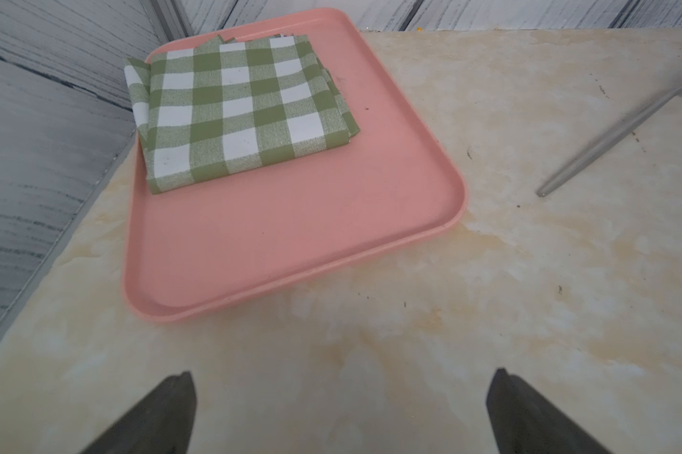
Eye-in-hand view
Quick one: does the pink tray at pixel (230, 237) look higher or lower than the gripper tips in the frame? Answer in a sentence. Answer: The pink tray at pixel (230, 237) is higher in the frame.
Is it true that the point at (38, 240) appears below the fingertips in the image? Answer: No.
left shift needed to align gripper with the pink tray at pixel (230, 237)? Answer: Yes
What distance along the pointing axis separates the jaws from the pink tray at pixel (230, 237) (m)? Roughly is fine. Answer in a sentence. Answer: The forward offset of the pink tray at pixel (230, 237) from the gripper's fingertips along the tool axis is 0.11 m.
